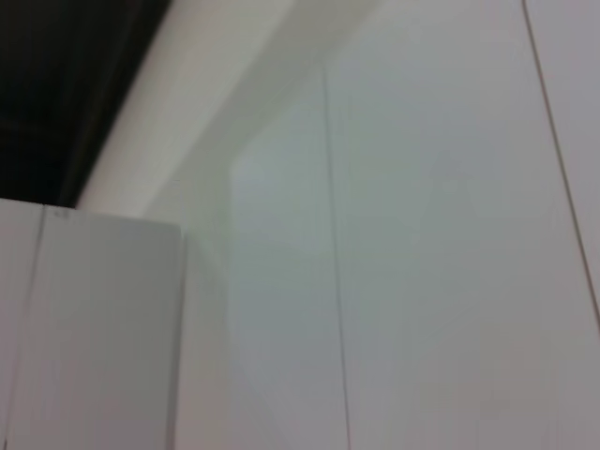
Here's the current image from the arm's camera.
farther of the spot at pixel 409,156 and the spot at pixel 556,307 = spot at pixel 409,156
the spot at pixel 265,64 observed depth (centimetres) = 111.5
camera distance difference the spot at pixel 398,179 vs the spot at pixel 454,327 (centimetres) = 11.2
